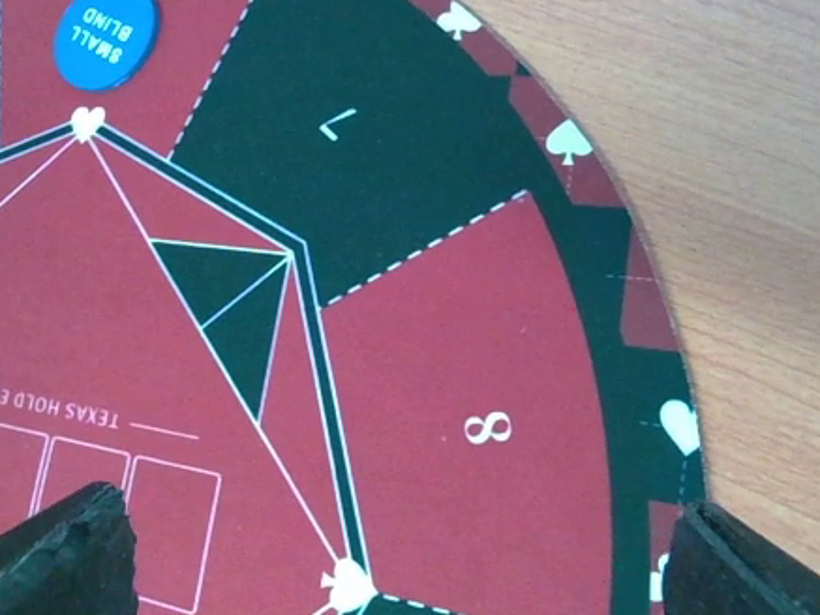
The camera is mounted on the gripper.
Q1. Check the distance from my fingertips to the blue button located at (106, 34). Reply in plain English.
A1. The Euclidean distance from the gripper fingertips to the blue button located at (106, 34) is 10.6 in.

